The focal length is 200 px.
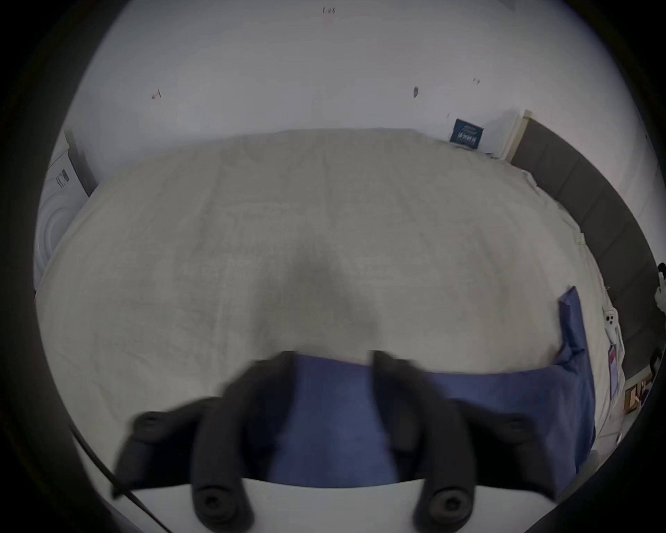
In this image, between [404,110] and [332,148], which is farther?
[404,110]

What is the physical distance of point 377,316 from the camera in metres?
0.19

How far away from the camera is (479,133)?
0.61 metres

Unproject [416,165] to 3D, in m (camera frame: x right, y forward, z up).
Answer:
(0.195, 0.398, 0.239)

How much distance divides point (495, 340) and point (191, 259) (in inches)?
15.24

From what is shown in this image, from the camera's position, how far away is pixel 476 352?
0.17 m

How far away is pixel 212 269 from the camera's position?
0.20m

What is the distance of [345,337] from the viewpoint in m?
0.17

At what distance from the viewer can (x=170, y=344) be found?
0.15m

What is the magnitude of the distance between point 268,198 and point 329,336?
8.88 inches

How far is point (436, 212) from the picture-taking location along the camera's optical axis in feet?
0.95

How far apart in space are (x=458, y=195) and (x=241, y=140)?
0.61 meters

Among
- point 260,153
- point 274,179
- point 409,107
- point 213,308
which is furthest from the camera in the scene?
point 409,107

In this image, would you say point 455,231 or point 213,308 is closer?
point 213,308

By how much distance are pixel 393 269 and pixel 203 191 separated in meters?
0.35

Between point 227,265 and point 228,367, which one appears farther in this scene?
point 227,265

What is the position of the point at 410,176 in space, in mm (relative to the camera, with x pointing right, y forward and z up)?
(159, 358, 186)

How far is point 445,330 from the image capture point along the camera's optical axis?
0.18m

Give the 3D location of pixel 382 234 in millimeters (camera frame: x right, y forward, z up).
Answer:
(64, 252, 43)

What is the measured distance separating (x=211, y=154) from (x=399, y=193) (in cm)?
49.4

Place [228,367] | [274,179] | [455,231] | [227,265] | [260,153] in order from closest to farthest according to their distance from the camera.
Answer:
1. [228,367]
2. [227,265]
3. [455,231]
4. [274,179]
5. [260,153]

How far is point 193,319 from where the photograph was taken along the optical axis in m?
0.17

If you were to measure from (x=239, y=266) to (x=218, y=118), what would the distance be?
69.4 cm
